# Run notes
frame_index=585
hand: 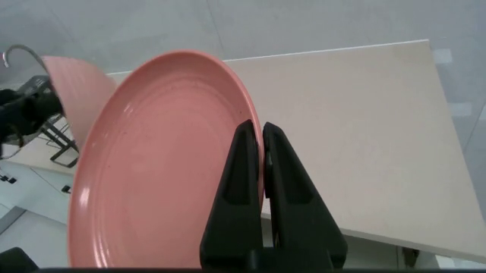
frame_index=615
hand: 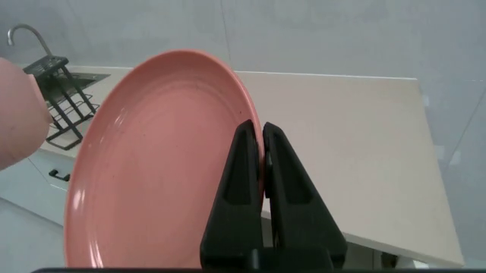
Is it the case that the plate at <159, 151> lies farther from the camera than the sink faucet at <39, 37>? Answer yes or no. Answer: no
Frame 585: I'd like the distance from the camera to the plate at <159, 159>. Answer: 16.6 cm
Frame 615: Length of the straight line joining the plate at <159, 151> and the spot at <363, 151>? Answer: 46.4 cm
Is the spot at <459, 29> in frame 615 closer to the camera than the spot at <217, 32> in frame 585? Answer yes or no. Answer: yes
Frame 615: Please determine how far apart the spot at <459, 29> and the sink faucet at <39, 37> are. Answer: 175.5 cm
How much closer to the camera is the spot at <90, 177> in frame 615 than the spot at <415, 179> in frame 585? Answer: 18.7 cm
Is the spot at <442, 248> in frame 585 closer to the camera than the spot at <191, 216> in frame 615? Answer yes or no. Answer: no
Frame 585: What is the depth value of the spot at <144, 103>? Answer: 17.6 cm
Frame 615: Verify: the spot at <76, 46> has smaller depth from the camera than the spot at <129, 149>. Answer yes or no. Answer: no
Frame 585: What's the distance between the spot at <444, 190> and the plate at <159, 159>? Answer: 38.7 cm
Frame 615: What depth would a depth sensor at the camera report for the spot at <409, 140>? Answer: 51.8 cm
